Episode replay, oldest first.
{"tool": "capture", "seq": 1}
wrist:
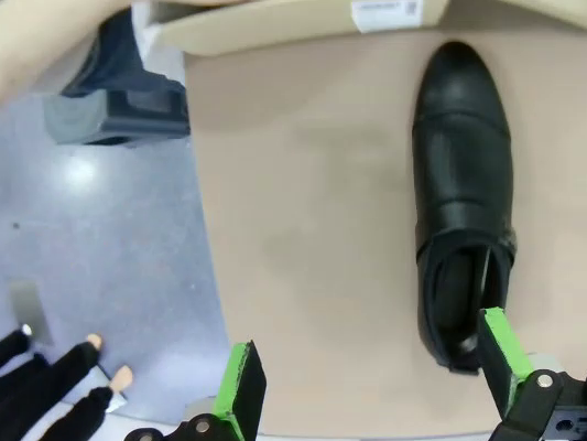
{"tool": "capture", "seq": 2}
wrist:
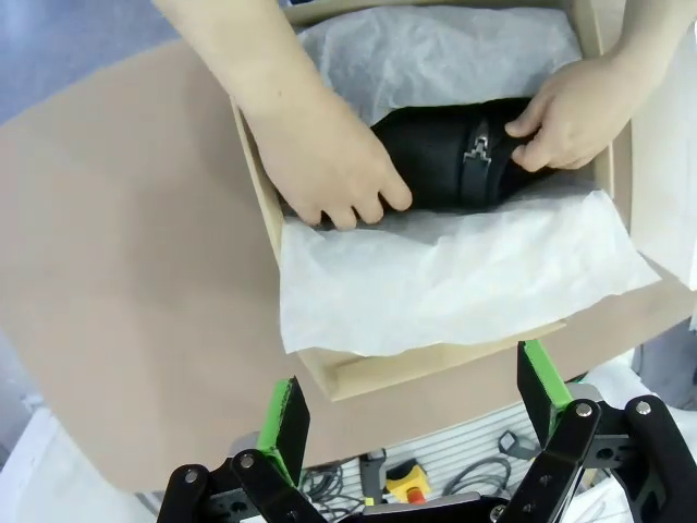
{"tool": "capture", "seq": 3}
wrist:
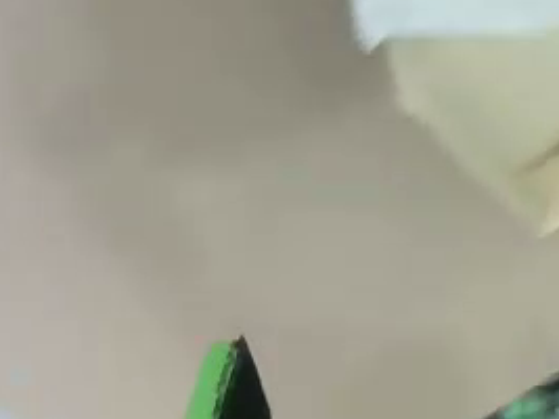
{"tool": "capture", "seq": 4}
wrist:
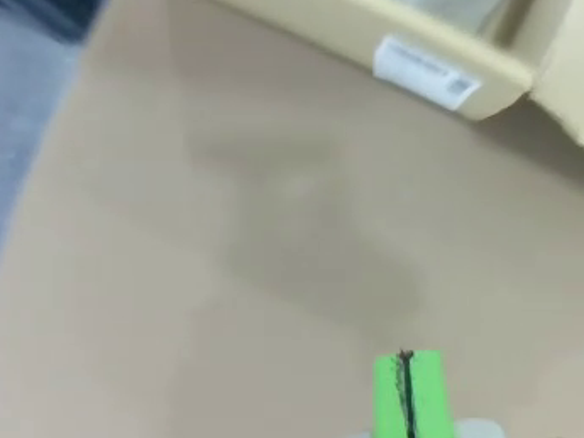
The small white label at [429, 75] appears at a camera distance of 29 centimeters.
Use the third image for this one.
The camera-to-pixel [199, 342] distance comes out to 56 centimeters.
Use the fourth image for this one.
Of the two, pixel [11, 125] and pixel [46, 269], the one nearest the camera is pixel [46, 269].
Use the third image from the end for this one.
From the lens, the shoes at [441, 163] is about 34 centimeters away.
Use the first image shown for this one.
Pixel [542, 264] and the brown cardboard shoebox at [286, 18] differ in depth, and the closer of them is the brown cardboard shoebox at [286, 18].
